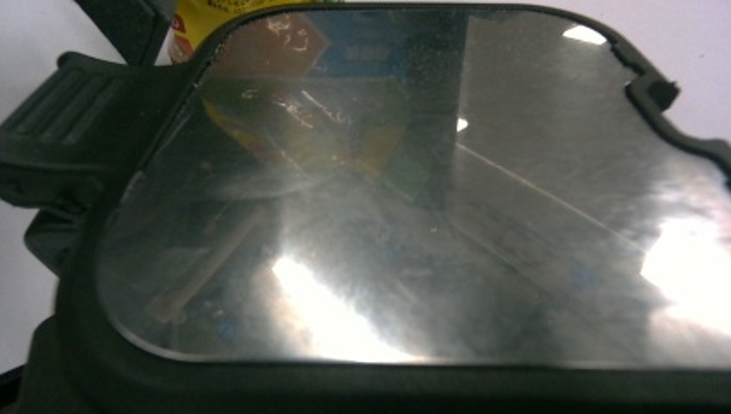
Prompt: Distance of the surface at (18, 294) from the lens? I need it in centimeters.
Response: 12.8

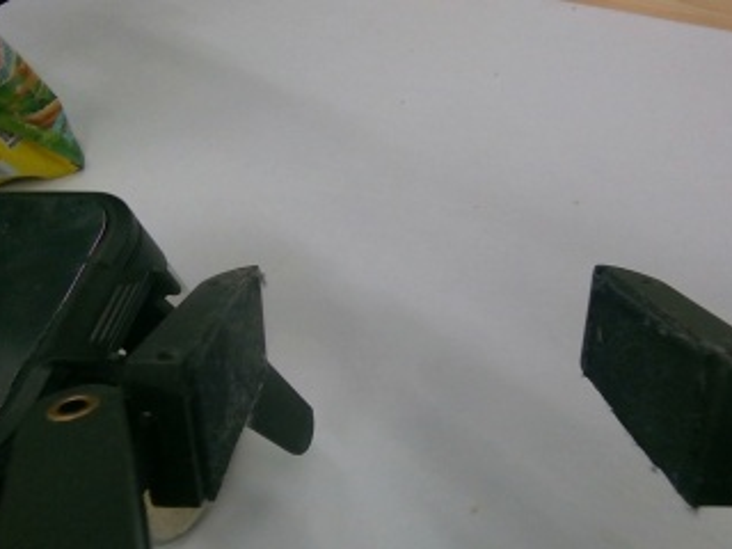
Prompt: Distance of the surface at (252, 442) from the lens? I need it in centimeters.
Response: 17.3

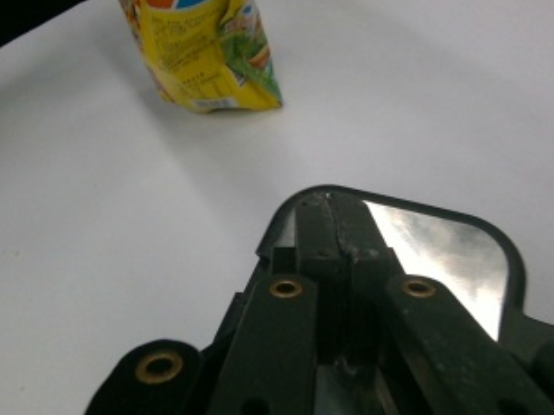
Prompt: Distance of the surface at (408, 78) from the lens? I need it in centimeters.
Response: 26.0

